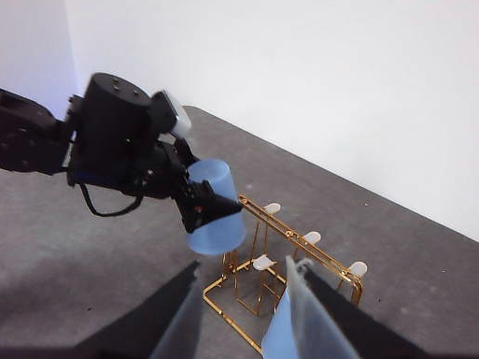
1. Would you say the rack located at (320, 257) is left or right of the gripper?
It's right for the rack located at (320, 257).
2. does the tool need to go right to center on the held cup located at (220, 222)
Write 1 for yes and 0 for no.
0
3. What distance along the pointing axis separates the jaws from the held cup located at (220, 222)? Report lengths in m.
About 0.342m, forward only.
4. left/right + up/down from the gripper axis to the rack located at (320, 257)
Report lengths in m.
You'd move 0.090m right and 0.211m down.
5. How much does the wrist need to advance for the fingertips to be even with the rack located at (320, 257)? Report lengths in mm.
I'd say 368mm.
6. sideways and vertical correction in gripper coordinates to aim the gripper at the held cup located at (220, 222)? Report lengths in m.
Move the gripper 0.038m left and 0.148m down.
